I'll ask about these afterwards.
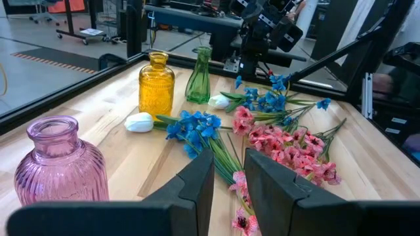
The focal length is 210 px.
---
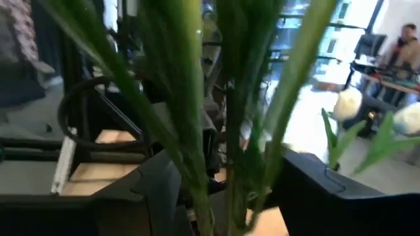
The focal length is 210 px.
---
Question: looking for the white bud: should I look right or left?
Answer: right

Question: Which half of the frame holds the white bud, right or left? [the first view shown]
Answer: left

